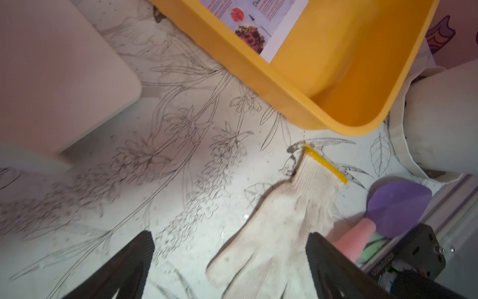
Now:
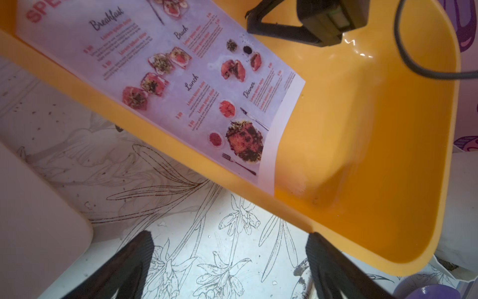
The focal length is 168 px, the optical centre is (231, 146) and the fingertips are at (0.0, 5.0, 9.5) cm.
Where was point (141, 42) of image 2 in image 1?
out of view
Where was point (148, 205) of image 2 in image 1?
[178, 79]
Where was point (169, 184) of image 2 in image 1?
[193, 67]
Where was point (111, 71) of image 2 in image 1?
out of view
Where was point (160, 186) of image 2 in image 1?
[186, 67]
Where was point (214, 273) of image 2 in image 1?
[225, 136]
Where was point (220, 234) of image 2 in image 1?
[230, 109]
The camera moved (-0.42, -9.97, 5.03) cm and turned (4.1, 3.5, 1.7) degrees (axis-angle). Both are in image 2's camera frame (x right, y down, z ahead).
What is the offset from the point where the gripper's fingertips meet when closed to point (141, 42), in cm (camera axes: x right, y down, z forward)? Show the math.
In image 1: out of view, so can't triangulate
Depth by eye ≈ 13.7 cm
Right of the camera ≈ -7.3 cm
Down from the camera ≈ -8.0 cm
Offset = (right, down, depth) - fingertips = (-7.3, -8.0, 13.7) - (0.0, 5.0, 9.5) = (-7.3, -13.0, 4.2) cm
If I closed now, would that point be between the fingertips? no
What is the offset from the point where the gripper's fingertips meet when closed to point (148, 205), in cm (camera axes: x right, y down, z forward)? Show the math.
In image 1: (178, 79)
Lens distortion: small, but non-square pixels can throw off triangulation
Depth by eye ≈ 13.7 cm
Right of the camera ≈ -6.7 cm
Down from the camera ≈ 4.5 cm
Offset = (right, down, depth) - fingertips = (-6.7, 4.5, 13.7) - (0.0, 5.0, 9.5) = (-6.7, -0.5, 4.2) cm
If I closed now, would that point be between the fingertips? no
